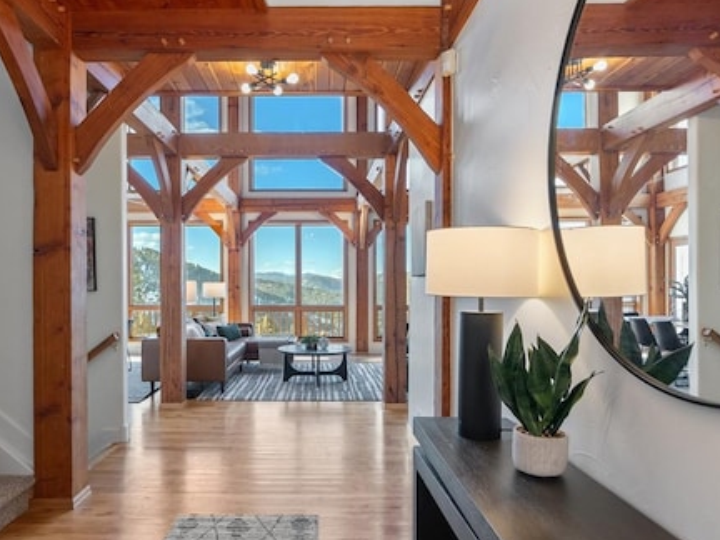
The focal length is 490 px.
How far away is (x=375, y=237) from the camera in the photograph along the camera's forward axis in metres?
10.1

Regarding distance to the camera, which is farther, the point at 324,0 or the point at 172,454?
the point at 172,454

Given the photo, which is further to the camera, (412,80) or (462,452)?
(412,80)

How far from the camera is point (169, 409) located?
4.96 m

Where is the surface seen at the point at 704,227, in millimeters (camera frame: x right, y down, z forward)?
(710, -85, 1095)

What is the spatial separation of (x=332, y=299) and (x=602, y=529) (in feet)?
32.1

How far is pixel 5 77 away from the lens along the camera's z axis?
286 centimetres

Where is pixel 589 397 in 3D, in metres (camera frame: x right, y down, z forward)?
(0.69, 0.39, 1.53)

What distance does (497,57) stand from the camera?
2303mm

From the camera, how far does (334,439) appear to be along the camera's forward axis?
13.4 ft

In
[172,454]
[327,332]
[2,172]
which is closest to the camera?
[2,172]

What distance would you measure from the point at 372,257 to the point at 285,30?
7.34 metres

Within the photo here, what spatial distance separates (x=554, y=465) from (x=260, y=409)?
4.06 metres

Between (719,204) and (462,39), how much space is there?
2165 millimetres

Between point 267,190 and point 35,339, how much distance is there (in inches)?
304

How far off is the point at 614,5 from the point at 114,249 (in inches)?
151

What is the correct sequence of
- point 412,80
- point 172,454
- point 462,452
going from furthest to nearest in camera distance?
point 412,80
point 172,454
point 462,452

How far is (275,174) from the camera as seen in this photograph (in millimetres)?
10216

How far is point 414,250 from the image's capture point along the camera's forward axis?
4409 mm

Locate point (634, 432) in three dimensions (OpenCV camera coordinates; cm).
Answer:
(71, 43, 132)

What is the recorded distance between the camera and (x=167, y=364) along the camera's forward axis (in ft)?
17.1

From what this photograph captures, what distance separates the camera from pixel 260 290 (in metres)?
10.7

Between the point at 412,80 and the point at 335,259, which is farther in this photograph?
the point at 335,259
